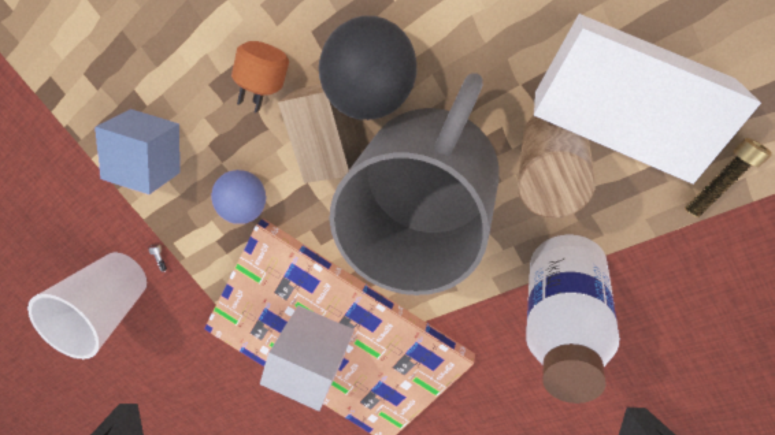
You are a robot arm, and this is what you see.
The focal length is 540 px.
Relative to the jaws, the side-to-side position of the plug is 2 inches left.
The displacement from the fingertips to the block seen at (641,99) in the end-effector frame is 5 inches right, 2 inches up and 7 inches forward.
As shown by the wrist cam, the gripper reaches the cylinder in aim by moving up.
